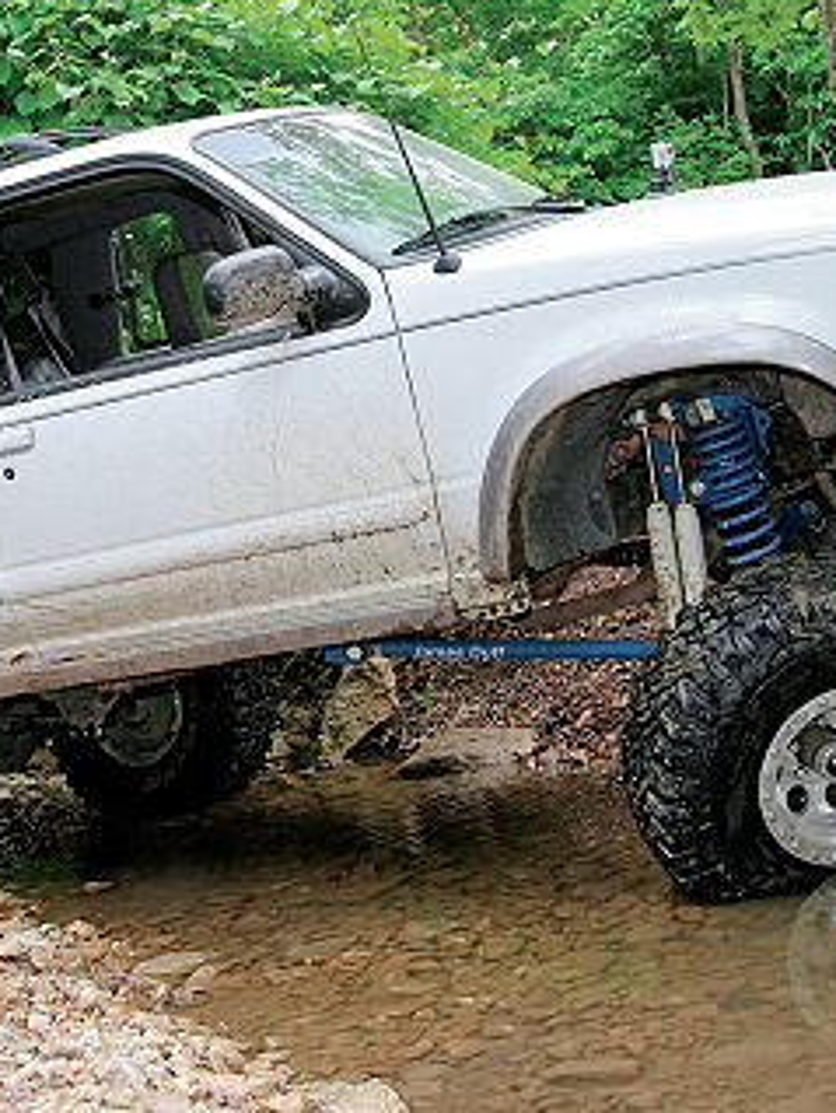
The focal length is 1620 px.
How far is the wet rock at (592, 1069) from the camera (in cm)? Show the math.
Opposite edges: (544, 1073), (641, 1072)
True span ≈ 20.3 cm
Apparent span = sqrt((641 - 544)^2 + (1073 - 1072)^2) = 97 px
Distance from the camera = focal length * true span / apparent span = 1620 * 20.3 / 97 = 339.0 cm
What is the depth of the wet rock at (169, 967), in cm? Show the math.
Opposite edges: (132, 969), (206, 963)
True span ≈ 21.3 cm
Apparent span = sqrt((206 - 132)^2 + (969 - 963)^2) = 74 px
Distance from the camera = focal length * true span / apparent span = 1620 * 21.3 / 74 = 466.3 cm
